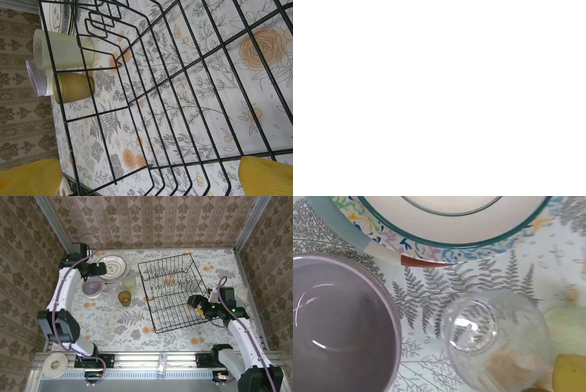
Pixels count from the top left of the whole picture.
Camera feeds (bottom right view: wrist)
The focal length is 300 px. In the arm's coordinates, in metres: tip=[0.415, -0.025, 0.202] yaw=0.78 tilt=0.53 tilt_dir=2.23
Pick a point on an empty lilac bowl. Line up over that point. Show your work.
Empty lilac bowl: at (312, 340)
Where the gripper would land: (390, 330)
Gap right in the image ≈ -0.064 m
Gap up in the image ≈ -0.017 m
Image right, in the arm's axes = (cos(yaw), sin(yaw)) = (cos(0.78), sin(0.78)) = (0.711, 0.703)
Image up, in the arm's axes = (-sin(yaw), cos(yaw)) = (-0.703, 0.711)
Move = gap right × image right + gap up × image up = -0.064 × (0.711, 0.703) + (-0.017) × (-0.703, 0.711) = (-0.034, -0.057) m
Target = tip + move = (0.415, -0.025) + (-0.034, -0.057) = (0.381, -0.082) m
Length of the move = √((-0.034)² + (-0.057)²) = 0.066 m
Lined up to begin with (within 0.02 m)? 0.066 ≥ 0.02, so no
